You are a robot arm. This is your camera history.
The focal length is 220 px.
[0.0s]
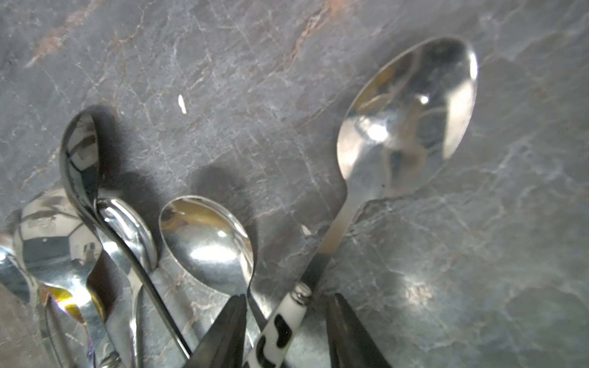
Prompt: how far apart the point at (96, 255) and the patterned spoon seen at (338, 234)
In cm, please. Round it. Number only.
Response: 13

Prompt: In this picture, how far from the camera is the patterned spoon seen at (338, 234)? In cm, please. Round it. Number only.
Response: 10

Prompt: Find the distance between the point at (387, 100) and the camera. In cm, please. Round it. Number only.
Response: 8

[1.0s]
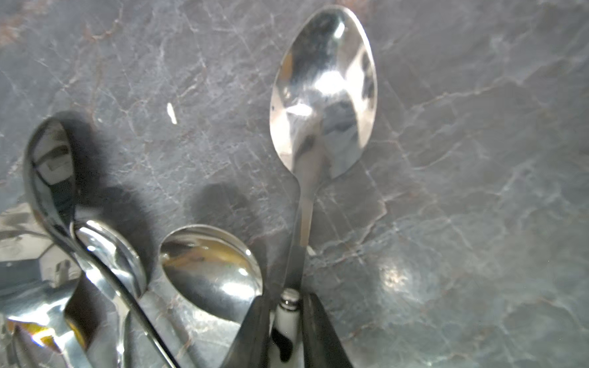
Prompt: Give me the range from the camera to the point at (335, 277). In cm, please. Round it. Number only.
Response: 10

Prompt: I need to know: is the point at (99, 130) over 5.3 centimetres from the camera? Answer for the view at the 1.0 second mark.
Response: Yes

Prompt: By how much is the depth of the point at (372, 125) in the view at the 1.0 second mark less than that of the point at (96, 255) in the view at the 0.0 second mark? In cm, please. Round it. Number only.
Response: 3

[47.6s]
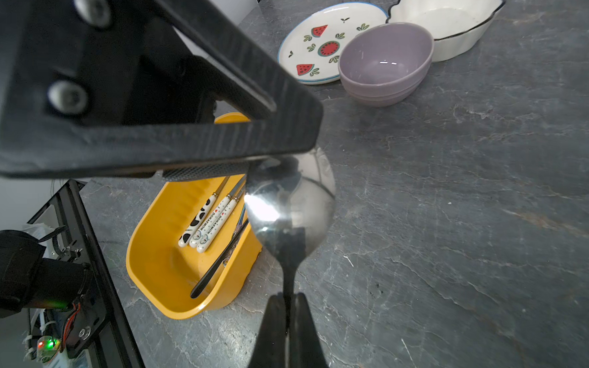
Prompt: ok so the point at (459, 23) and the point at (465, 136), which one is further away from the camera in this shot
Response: point at (459, 23)

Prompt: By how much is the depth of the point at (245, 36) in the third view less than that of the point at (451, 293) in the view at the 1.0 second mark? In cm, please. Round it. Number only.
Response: 3

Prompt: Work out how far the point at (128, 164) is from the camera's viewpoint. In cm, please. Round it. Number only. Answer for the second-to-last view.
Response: 10

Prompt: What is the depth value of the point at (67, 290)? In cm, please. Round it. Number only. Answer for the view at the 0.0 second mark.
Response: 11

